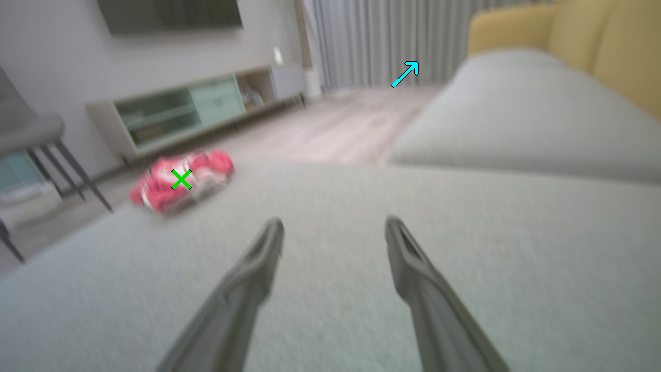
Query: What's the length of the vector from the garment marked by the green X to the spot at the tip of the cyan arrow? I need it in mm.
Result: 3624 mm
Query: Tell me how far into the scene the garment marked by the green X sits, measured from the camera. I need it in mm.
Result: 366 mm
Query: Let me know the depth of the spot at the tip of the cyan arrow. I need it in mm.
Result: 3231 mm
